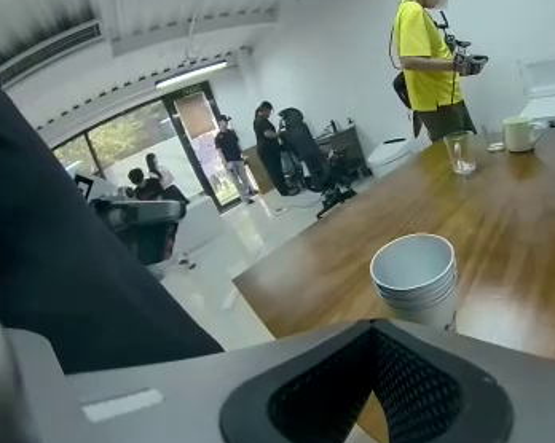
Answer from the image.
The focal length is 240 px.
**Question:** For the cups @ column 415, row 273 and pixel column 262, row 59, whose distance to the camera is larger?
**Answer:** pixel column 262, row 59

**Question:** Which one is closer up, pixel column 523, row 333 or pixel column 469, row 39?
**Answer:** pixel column 523, row 333

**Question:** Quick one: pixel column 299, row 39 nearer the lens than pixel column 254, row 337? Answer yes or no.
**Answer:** no

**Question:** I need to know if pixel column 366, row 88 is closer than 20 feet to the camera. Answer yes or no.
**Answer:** yes

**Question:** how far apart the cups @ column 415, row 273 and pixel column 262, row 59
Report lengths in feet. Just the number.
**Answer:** 16.4

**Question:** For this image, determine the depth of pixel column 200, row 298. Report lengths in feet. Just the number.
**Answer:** 7.6

